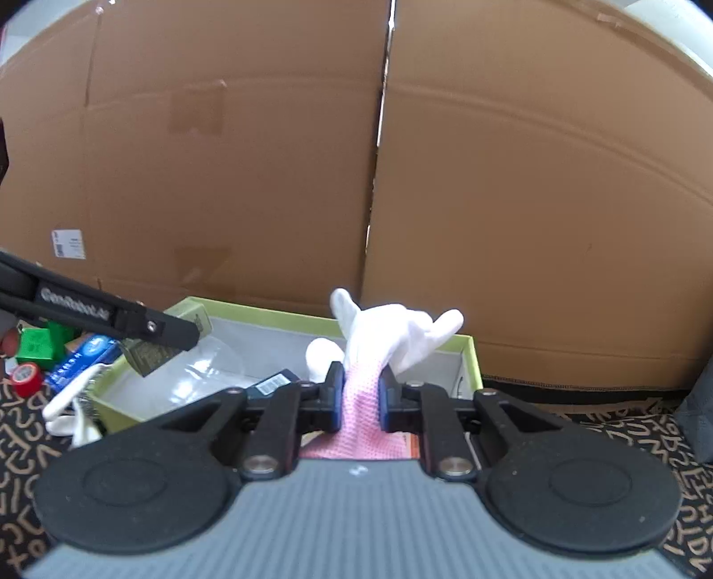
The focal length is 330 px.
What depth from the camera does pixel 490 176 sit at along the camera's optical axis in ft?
0.831

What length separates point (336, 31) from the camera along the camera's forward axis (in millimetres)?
219

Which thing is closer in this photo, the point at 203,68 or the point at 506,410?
the point at 506,410

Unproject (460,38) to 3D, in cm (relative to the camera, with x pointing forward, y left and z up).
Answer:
(20.9, -8.6, 21.0)

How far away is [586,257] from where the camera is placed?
267mm

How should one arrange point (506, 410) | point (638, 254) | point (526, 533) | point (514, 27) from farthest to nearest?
point (638, 254)
point (514, 27)
point (506, 410)
point (526, 533)

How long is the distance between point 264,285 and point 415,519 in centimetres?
29.8

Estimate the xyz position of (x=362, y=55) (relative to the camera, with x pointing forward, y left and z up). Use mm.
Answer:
(228, -4, 195)

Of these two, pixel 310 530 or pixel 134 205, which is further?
pixel 134 205

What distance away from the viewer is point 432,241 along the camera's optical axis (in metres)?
0.282

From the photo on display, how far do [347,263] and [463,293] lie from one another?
11.2 centimetres

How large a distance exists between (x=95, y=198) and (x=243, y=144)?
0.684ft

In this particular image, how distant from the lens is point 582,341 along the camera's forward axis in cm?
30.4

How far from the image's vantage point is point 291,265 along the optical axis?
0.310 meters

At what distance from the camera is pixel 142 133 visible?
260 millimetres

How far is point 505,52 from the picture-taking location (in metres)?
0.208

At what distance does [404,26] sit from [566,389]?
1.376 feet

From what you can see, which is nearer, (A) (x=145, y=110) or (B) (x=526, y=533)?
(B) (x=526, y=533)

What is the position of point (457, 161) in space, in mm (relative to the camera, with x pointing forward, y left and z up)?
(252, -83, 106)

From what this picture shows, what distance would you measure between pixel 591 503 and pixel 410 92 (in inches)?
10.96

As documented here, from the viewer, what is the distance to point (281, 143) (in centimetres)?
26.4

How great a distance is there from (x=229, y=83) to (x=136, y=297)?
265mm

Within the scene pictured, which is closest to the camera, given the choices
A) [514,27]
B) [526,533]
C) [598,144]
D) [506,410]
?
[526,533]
